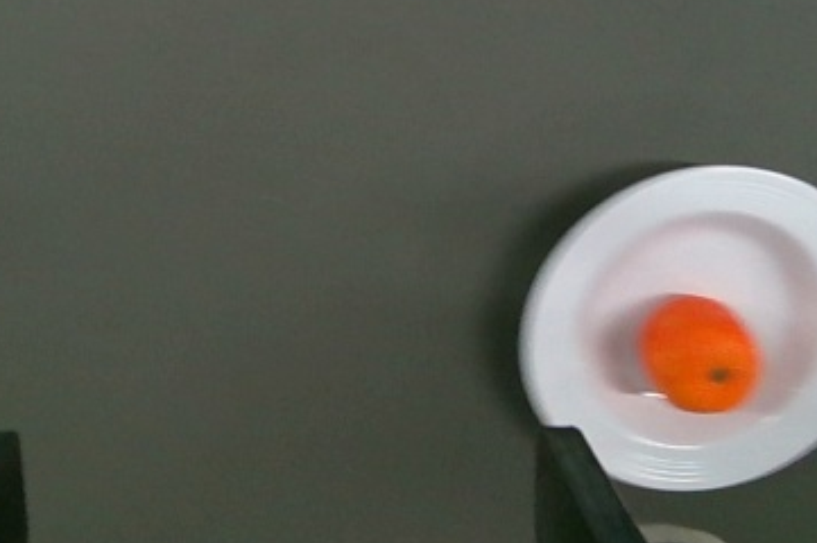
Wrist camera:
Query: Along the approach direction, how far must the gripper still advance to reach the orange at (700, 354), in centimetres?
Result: 34.6 cm.
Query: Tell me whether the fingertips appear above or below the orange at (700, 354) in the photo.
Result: Below.
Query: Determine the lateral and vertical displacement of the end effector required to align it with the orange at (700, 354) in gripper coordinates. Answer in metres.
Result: 0.224 m right, then 0.086 m down.
